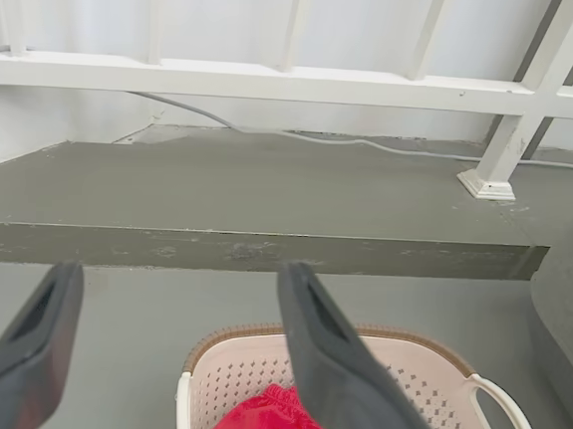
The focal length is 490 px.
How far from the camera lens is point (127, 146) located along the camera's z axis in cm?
84.9

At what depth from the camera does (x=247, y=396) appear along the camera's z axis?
529mm

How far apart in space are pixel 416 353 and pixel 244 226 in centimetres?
30.1

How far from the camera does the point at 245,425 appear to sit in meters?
0.473

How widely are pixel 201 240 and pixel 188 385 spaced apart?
0.323 m

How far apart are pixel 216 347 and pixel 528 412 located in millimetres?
419

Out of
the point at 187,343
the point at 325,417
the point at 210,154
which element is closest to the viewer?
the point at 325,417

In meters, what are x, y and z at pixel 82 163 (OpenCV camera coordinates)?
(-0.340, -0.090, 0.778)

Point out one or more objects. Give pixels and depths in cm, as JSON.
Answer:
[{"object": "white railing", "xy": [323, 88], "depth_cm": 75.0}, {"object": "laundry basket", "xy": [429, 375], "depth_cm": 53.1}]

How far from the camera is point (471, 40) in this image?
40.12 inches

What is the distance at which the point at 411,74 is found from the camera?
2.591 ft

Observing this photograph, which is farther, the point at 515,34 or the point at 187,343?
the point at 515,34

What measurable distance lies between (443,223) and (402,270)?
0.099 meters

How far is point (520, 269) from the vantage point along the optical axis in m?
0.859

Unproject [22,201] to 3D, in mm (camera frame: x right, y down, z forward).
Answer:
(-390, -24, 666)

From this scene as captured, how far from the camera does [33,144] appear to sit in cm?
77.4

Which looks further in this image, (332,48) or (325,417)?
(332,48)

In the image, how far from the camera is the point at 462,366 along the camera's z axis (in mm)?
511
